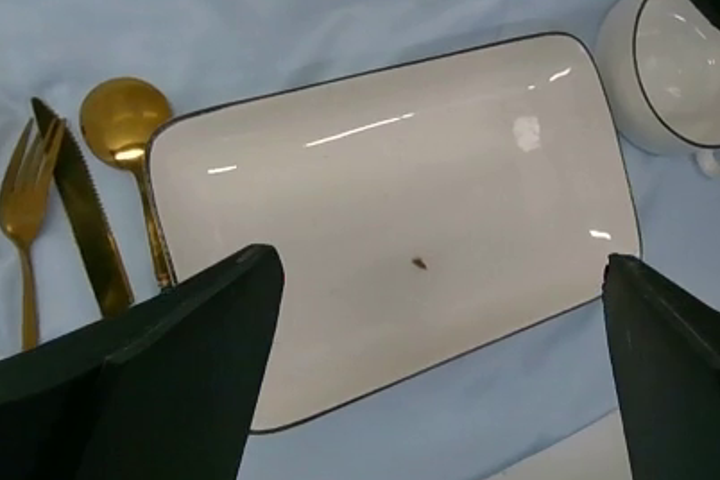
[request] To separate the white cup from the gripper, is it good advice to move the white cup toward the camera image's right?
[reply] yes
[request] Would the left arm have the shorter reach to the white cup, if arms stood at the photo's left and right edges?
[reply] no
